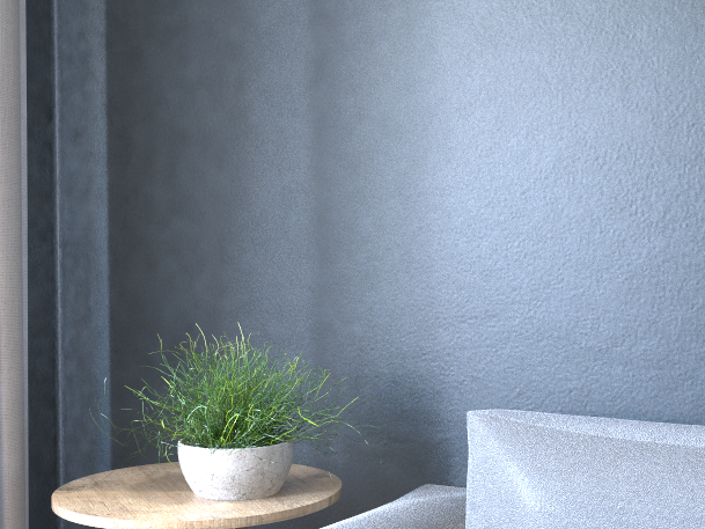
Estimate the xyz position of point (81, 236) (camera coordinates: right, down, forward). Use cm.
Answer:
(-74, -8, 288)

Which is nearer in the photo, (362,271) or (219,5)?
(362,271)

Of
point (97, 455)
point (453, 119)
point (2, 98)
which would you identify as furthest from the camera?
point (97, 455)

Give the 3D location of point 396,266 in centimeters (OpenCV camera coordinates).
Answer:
(10, 1, 235)

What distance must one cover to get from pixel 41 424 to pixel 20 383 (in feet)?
1.19

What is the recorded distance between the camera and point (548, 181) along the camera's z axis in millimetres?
2159

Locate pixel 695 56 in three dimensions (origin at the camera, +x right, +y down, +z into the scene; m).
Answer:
(0.67, -0.41, 2.00)

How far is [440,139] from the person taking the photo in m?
2.29

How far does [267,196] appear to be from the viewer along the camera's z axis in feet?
8.36

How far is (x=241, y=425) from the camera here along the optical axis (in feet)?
6.70

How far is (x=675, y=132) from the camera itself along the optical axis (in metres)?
2.02

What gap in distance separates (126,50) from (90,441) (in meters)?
1.07

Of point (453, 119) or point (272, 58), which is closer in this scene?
point (453, 119)

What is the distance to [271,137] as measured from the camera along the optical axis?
2.54 meters

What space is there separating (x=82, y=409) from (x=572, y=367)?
144cm

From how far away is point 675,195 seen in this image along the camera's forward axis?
202 cm

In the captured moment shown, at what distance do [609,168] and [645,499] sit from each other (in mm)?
721

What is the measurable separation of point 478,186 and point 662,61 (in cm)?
47

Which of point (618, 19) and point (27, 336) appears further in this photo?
point (27, 336)

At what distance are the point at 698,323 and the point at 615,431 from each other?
336 millimetres

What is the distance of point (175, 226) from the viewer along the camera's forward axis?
2.70 meters

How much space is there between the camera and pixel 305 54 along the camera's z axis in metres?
2.49

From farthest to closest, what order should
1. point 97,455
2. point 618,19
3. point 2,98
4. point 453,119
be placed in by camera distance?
point 97,455, point 2,98, point 453,119, point 618,19
